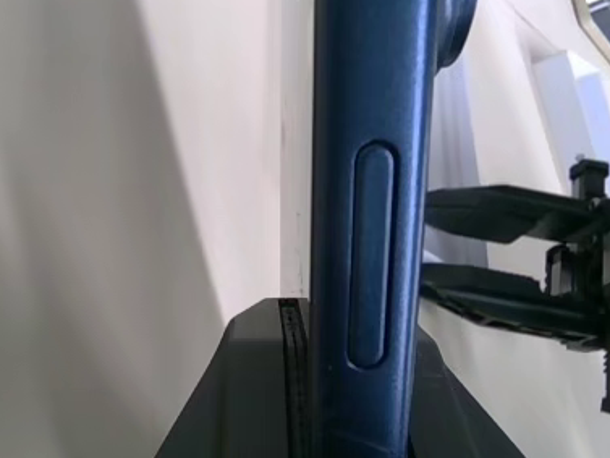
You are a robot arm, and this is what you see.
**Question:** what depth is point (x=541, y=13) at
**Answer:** The depth is 19.9 inches.

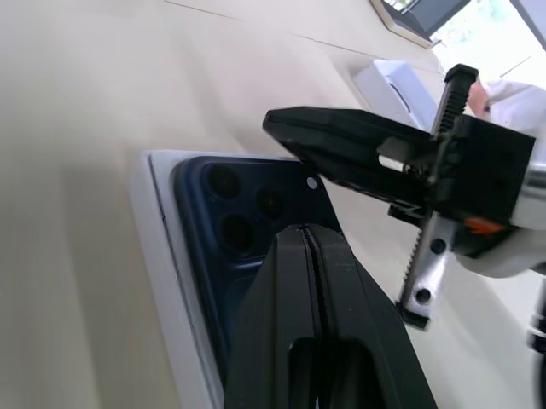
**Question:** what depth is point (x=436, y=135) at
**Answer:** The depth is 5.6 inches.

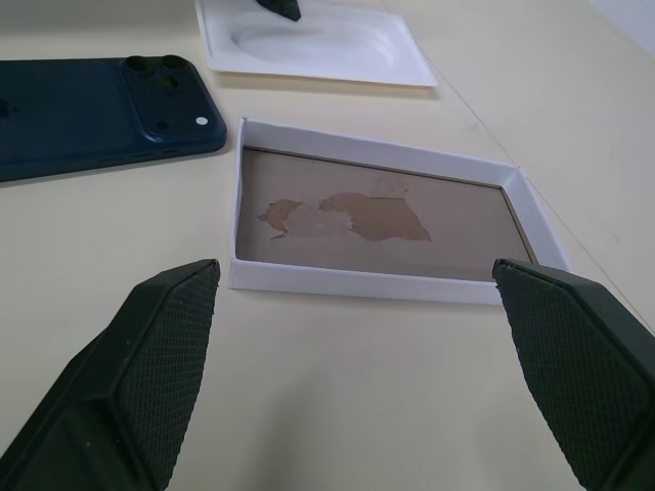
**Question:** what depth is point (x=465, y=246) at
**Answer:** The depth is 8.8 inches.

